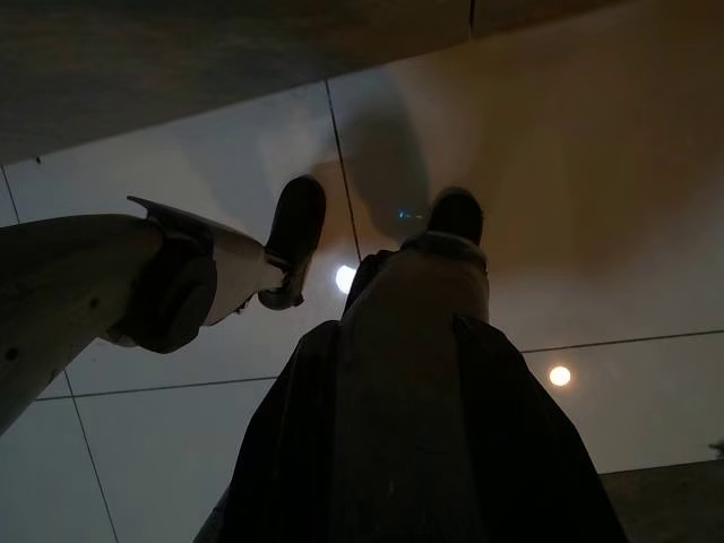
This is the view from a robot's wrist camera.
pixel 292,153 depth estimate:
60.5 centimeters
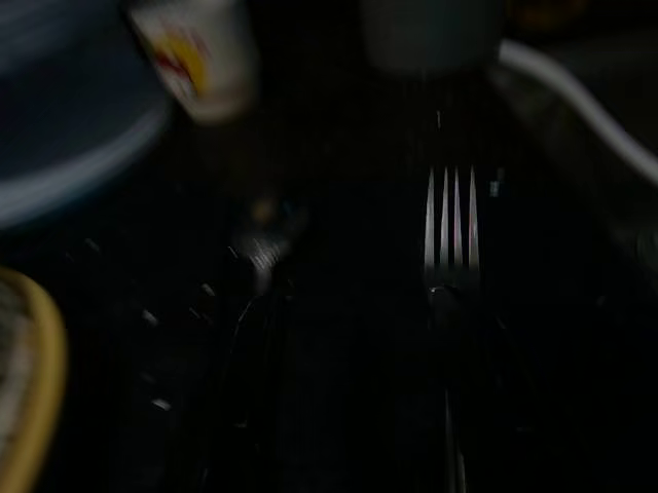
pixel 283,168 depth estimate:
28.9 centimeters
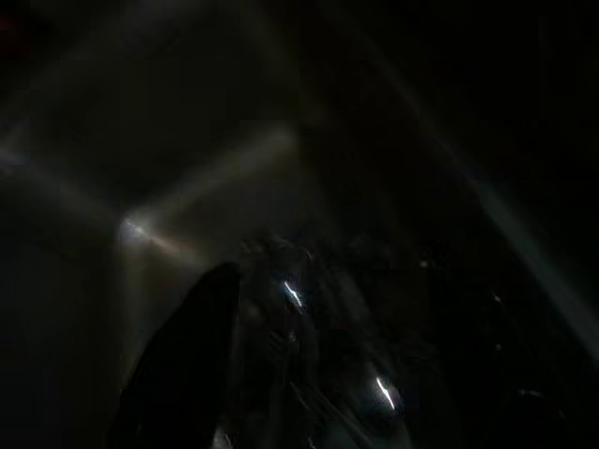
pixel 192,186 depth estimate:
41.9 centimeters
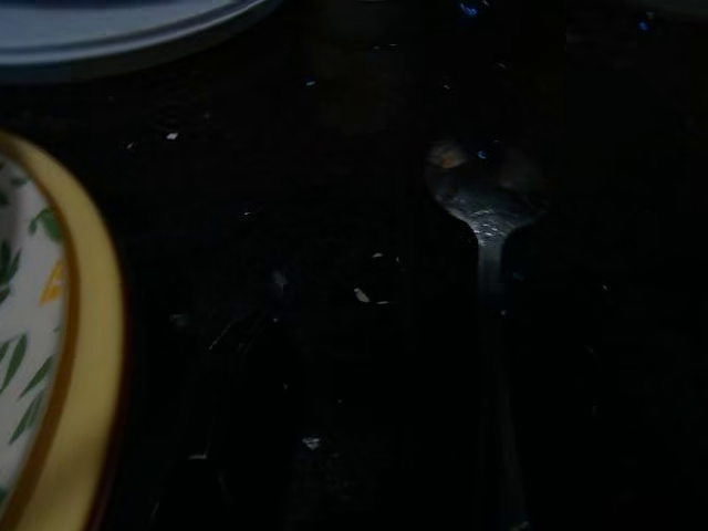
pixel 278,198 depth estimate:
14.8 centimeters
